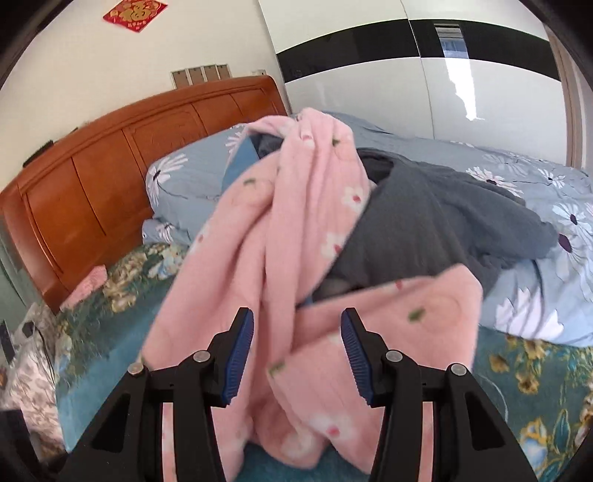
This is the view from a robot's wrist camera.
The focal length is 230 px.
**What depth does the camera see the wooden headboard near 111,178 at (centimetres)? Reply in plain English. (Use 'null' if it's out of view.)**
In this image, the depth of the wooden headboard near 111,178 is roughly 65.2 cm.

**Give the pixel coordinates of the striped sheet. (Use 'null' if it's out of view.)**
null

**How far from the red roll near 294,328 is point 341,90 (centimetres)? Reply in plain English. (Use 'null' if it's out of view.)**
null

**Which is nearer to the camera, would you say: point 171,188 or point 146,281? Reply in plain English.**
Between point 171,188 and point 146,281, the one that comes first in depth is point 146,281.

**Please tell me the depth of the dark grey garment near 444,222 as seen from the camera. I need it in centimetres. Reply in plain English. (Use 'null' if it's out of view.)**
The camera is separated from the dark grey garment near 444,222 by 25.8 cm.

**Could you tell me how far apart point 389,136 and point 468,129 really are (centimetres)? Reply in plain English.**
The vector from point 389,136 to point 468,129 has a length of 58.6 cm.

